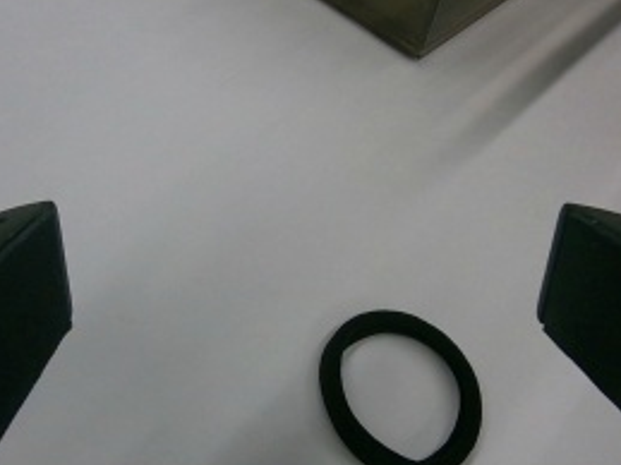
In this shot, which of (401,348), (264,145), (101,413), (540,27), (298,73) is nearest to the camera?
(101,413)

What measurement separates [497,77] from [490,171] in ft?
0.18

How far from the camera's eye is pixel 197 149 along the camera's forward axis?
0.20m

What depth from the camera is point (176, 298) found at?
0.543 feet

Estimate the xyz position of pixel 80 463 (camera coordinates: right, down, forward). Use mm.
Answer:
(-63, 63, 136)

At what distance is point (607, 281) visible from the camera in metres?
0.09

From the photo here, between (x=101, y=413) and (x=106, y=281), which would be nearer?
(x=101, y=413)

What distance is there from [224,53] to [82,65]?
0.06m

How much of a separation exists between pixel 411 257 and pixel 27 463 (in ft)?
0.44

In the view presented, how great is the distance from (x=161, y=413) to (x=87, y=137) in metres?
0.11

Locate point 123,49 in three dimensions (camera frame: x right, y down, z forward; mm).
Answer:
(-84, -82, 228)

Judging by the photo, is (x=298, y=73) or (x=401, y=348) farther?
(x=298, y=73)

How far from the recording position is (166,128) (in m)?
0.20

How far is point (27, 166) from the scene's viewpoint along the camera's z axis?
0.617 ft

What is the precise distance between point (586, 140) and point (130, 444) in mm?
205

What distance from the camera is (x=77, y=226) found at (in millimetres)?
176

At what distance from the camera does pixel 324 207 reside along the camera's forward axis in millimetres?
191

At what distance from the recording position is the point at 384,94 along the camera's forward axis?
0.740 feet

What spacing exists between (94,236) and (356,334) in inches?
3.72

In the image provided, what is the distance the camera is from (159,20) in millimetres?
240

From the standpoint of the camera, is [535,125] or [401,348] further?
[535,125]

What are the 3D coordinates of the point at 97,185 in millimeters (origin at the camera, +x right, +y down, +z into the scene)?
(-79, -17, 186)

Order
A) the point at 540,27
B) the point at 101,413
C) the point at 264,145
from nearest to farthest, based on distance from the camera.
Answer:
1. the point at 101,413
2. the point at 264,145
3. the point at 540,27
